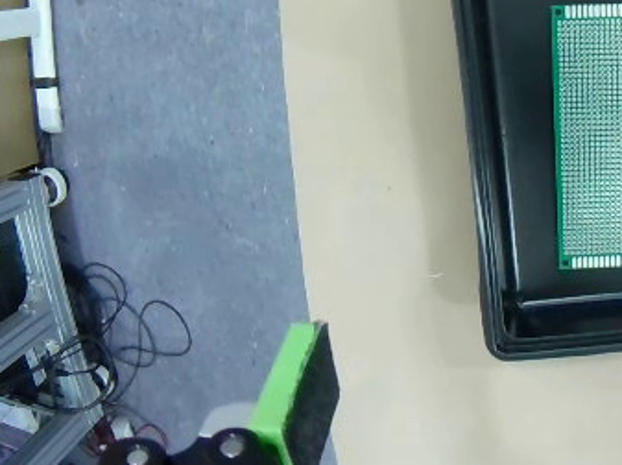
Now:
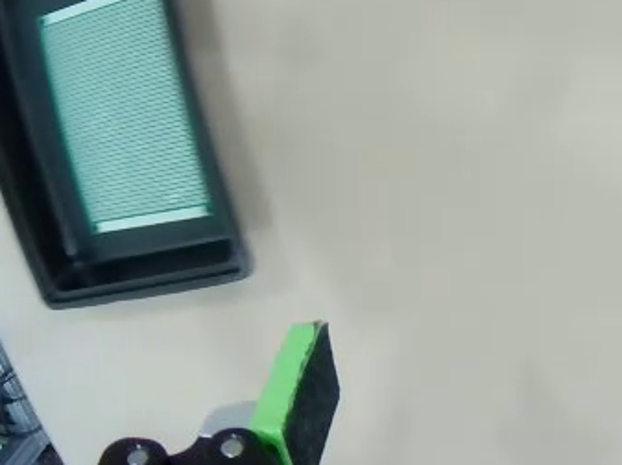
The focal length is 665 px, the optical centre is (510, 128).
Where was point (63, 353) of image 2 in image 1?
[422, 400]
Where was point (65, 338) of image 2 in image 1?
[436, 383]
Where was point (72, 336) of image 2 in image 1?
[449, 382]
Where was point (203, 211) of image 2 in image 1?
out of view
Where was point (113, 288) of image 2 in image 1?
[588, 337]
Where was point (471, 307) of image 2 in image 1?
out of view
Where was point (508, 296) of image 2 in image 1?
out of view
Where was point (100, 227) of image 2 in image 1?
[560, 263]
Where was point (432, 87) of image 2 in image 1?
out of view
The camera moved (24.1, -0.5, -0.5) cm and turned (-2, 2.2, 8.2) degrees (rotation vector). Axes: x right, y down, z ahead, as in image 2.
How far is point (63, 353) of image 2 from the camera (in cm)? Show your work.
Same point in image 1: (422, 400)
Lens distortion: too large to triangulate
Depth ≈ 33.3 cm
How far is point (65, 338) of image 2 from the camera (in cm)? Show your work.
Same point in image 1: (436, 383)
Lens distortion: too large to triangulate
Depth ≈ 33.0 cm
